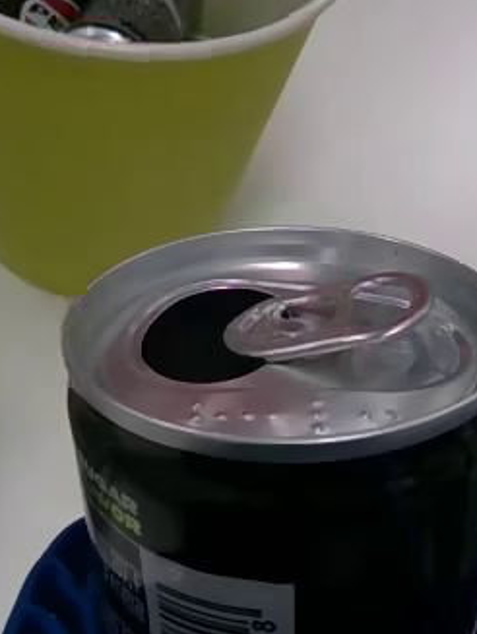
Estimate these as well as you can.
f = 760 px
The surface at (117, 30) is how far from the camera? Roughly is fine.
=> 14 in
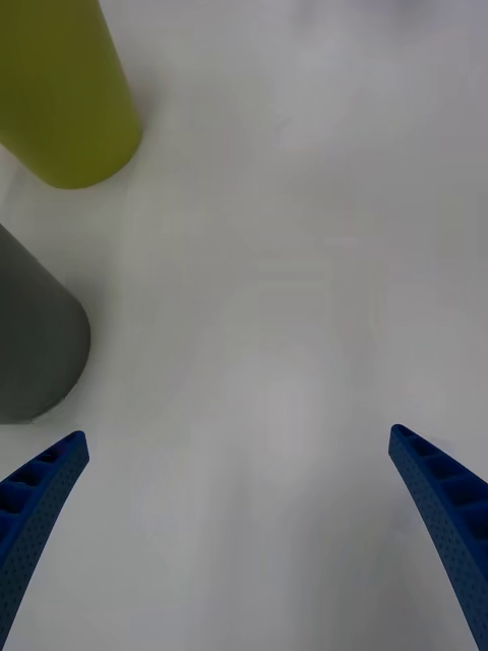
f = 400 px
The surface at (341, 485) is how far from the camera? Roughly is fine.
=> 13 in
